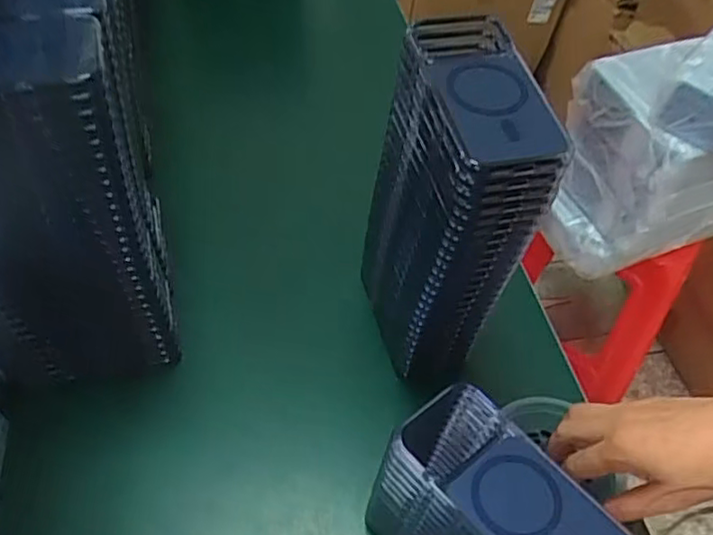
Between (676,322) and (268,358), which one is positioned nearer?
(268,358)

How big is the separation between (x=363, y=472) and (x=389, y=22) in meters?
0.665

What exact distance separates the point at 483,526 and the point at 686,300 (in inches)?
50.19

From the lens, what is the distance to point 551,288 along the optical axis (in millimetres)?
1725

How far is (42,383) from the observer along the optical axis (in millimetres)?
587

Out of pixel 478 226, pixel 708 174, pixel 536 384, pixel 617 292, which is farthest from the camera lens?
pixel 617 292

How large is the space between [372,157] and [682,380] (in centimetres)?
98.2

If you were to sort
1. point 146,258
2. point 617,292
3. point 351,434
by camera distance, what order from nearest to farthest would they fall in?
point 146,258 → point 351,434 → point 617,292

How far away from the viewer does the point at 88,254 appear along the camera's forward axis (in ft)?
1.822

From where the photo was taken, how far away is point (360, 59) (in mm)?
1016

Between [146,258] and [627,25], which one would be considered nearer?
[146,258]

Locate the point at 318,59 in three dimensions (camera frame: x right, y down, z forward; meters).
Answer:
(-0.062, -0.325, 1.058)

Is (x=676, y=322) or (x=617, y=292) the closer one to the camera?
(x=676, y=322)

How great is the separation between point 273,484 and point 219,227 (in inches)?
30.00

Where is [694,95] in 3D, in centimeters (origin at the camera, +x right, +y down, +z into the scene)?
(43.3, -21.8, 89.0)

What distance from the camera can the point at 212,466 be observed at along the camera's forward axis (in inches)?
22.98

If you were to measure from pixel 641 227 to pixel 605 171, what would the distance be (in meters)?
0.107

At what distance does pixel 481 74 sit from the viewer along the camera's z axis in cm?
47.4

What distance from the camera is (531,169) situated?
42.4 centimetres

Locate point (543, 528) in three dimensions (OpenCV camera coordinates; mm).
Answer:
(111, 156, 385)

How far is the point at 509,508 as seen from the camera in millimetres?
392

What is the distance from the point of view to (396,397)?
2.091ft

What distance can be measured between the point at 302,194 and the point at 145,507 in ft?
2.524
